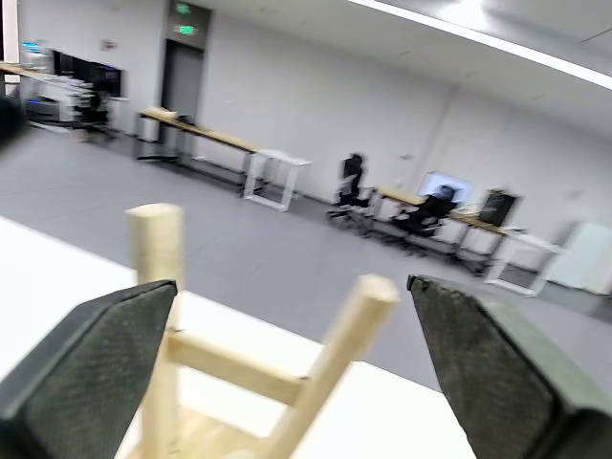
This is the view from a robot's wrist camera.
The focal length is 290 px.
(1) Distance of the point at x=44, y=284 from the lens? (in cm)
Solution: 39.3 cm
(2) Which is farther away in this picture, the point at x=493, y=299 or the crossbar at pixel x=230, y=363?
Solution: the crossbar at pixel x=230, y=363
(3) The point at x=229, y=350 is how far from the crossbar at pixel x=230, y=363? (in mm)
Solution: 8 mm
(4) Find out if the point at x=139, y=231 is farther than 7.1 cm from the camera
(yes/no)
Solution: yes
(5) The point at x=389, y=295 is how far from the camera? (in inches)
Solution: 5.7 in
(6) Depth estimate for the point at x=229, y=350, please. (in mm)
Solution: 190 mm
